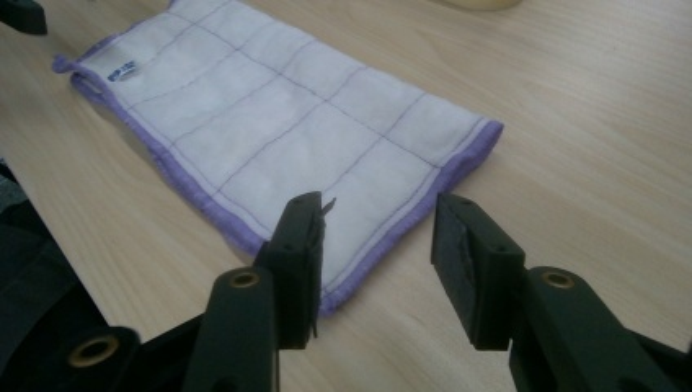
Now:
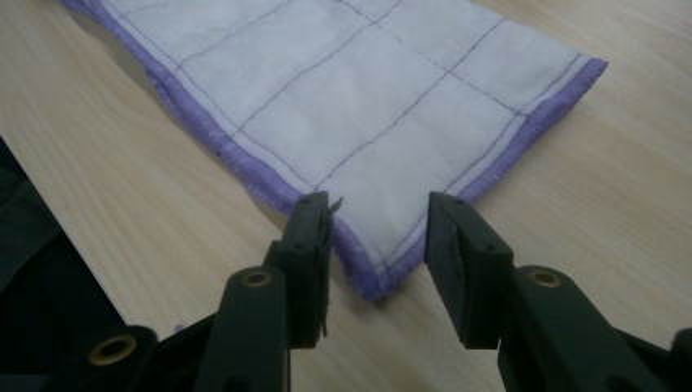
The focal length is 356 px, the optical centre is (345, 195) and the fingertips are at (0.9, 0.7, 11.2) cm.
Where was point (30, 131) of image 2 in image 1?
[56, 200]
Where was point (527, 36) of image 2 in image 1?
[441, 106]
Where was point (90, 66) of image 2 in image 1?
[105, 146]
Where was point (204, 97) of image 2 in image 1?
[191, 166]
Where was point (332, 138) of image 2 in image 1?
[289, 193]
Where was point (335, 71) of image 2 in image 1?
[293, 140]
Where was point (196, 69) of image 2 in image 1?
[186, 145]
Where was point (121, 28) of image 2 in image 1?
[130, 117]
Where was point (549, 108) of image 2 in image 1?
[457, 161]
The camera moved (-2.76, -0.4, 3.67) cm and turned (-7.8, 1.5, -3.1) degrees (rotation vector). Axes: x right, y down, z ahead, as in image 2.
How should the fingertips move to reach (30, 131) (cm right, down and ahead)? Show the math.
In image 1: (56, 200)
Lens distortion: small, but the point shifts too little to triangulate reliably
Estimated depth ~ 16.1 cm
Right of the camera ~ -14.4 cm
Down from the camera ~ -2.9 cm
Offset = (right, down, depth) - fingertips = (-14.4, -2.9, 16.1) - (0.9, 0.7, 11.2) = (-15.3, -3.6, 4.9) cm
Between the fingers? no
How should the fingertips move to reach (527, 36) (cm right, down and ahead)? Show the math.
In image 1: (441, 106)
Lens distortion: small
With the camera's turn undone = (441, 106) rotated by (7.8, -1.5, 3.1) degrees = (441, 59)
Shift in x = 441 - 527 = -86 px
Pixels from centre = 441 - 345 = 96 px
Depth = (focal length * move right - pixels from centre * move ahead) / shift = (356 * (-2.76) - 96 * 3.67) / (-86) = (-982.56 - 352.32) / (-86) = -1334.88 / (-86) = 15.5 cm
Right of the camera = (x - centre x) * depth / focal length = (527 - 345) * 15.5 / 356 = 7.9 cm
Down from the camera = (y - centre y) * depth / focal length = (36 - 195) * 15.5 / 356 = -6.9 cm
Offset = (right, down, depth) - fingertips = (7.9, -6.9, 15.5) - (0.9, 0.7, 11.2) = (7.0, -7.6, 4.3) cm
Between the fingers? no
